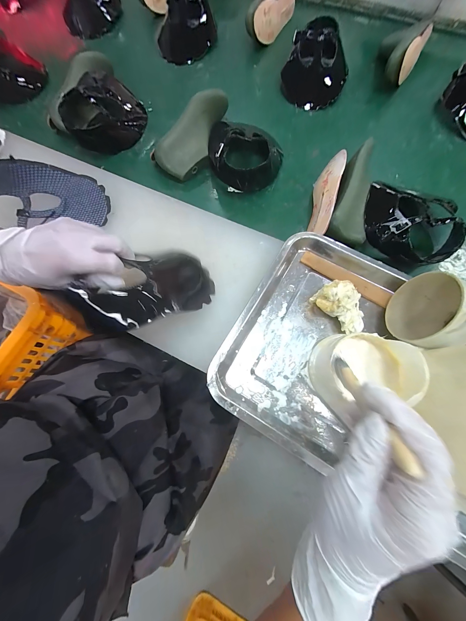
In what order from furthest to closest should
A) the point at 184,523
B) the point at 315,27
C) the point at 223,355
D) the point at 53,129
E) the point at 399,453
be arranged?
the point at 53,129, the point at 315,27, the point at 184,523, the point at 223,355, the point at 399,453

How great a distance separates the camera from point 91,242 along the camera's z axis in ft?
0.75

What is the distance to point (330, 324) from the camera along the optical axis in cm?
31.5

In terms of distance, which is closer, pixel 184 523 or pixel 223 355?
pixel 223 355

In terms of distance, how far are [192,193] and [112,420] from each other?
447 millimetres

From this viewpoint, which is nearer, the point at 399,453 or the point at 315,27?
the point at 399,453

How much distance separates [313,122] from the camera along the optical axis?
0.49 meters

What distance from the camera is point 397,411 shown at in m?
0.14

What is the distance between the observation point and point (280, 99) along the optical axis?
20.82 inches

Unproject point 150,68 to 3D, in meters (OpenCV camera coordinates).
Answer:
(-0.248, -0.725, 0.645)

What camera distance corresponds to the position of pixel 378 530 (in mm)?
124

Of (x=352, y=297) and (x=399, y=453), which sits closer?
(x=399, y=453)

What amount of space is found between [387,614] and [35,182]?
168.7cm

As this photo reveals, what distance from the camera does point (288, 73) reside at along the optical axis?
510 mm

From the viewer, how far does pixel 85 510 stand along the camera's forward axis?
0.19 metres

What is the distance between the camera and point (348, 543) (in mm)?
133

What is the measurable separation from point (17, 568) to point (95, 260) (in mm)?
237

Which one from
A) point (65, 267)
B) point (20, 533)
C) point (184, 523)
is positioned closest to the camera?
point (20, 533)

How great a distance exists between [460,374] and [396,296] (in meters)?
0.13

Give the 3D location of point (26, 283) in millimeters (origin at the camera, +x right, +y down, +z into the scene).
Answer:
(-221, -28, 230)

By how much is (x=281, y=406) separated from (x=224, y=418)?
160 millimetres

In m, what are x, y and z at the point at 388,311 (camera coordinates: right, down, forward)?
(0.219, 0.001, 0.303)

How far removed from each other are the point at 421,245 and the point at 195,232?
41.2 cm
